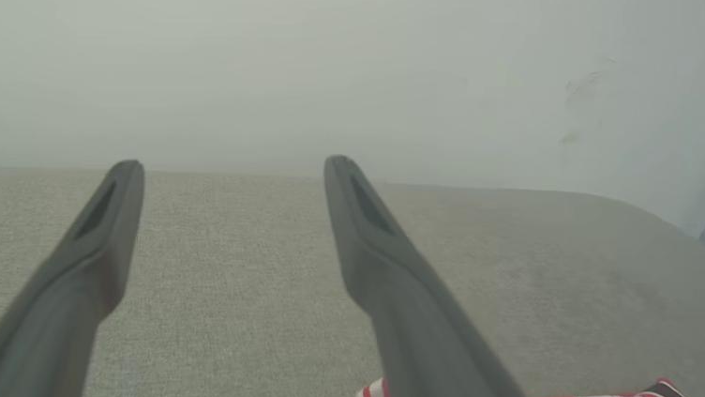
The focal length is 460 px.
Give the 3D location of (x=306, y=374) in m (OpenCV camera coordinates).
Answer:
(-0.029, 0.104, 0.291)

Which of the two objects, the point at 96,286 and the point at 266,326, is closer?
the point at 96,286

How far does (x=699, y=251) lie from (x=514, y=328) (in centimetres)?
35.5

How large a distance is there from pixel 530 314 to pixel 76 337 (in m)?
0.388

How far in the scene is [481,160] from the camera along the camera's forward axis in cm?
88.0

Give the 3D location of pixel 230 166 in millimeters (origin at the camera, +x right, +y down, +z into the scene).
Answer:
(-188, -50, 698)

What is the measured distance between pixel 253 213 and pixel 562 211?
386mm

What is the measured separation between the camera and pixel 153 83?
590mm

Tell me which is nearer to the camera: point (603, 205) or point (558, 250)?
point (558, 250)

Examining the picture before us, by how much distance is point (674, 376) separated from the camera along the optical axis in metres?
0.392

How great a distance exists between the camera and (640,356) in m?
0.401

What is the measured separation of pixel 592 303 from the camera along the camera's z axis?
44.4 centimetres

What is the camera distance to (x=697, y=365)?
0.412 m

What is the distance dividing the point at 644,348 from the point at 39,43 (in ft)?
2.285

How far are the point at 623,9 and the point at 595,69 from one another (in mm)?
106

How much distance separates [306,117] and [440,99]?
0.748 feet

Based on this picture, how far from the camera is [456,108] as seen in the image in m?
0.802

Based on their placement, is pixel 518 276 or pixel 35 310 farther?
pixel 518 276

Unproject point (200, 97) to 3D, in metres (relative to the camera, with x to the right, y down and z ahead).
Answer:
(-0.216, -0.145, 0.625)

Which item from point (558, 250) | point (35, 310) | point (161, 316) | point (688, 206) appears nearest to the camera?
point (35, 310)

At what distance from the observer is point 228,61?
0.615 m

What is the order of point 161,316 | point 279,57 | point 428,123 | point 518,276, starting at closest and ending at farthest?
point 161,316 → point 518,276 → point 279,57 → point 428,123

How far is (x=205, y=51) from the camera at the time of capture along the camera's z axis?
0.594m
